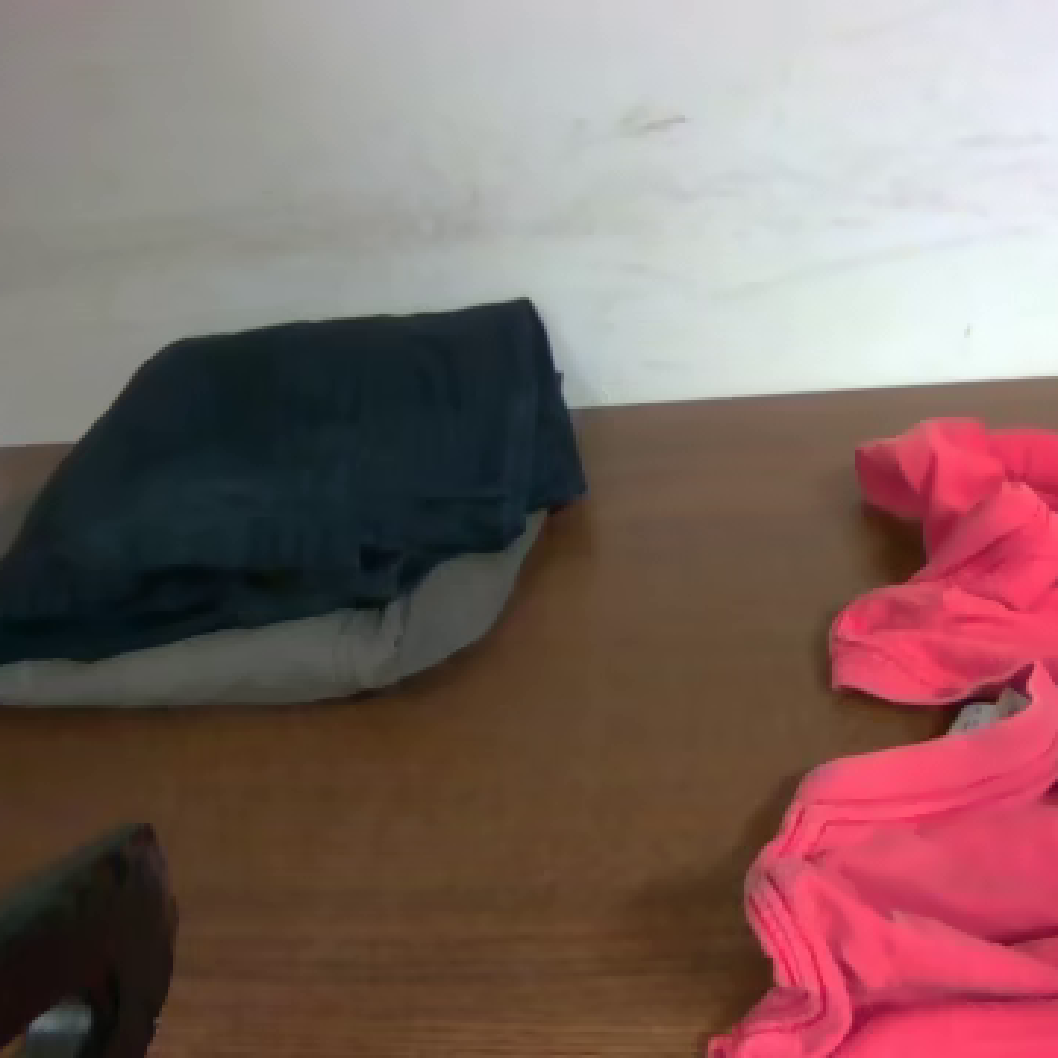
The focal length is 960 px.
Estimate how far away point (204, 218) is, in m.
0.593
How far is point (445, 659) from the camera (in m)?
0.407
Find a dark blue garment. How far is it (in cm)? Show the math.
Pixel: (307, 456)
Opposite edges: (28, 521), (568, 417)
Size in the image = √((568 − 28)² + (521 − 417)²) = 550 px
True size ≈ 27.2 cm
Distance = focal length × true size / size in the image = 960 × 27.2 / 550 = 47.5 cm
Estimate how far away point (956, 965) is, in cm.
24.2
